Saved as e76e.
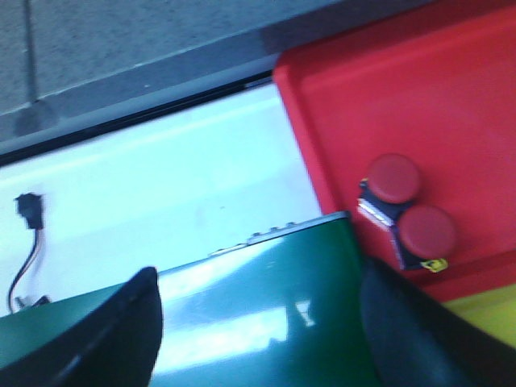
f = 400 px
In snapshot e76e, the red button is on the right.
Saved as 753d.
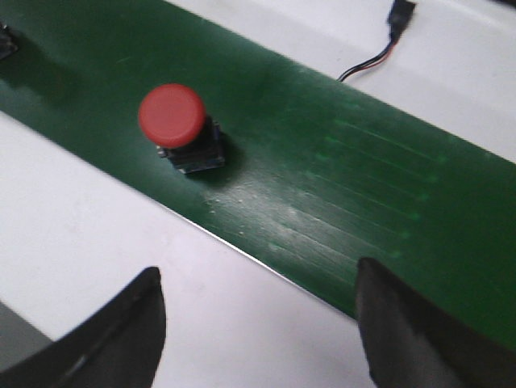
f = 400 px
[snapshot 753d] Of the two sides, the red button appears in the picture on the left.
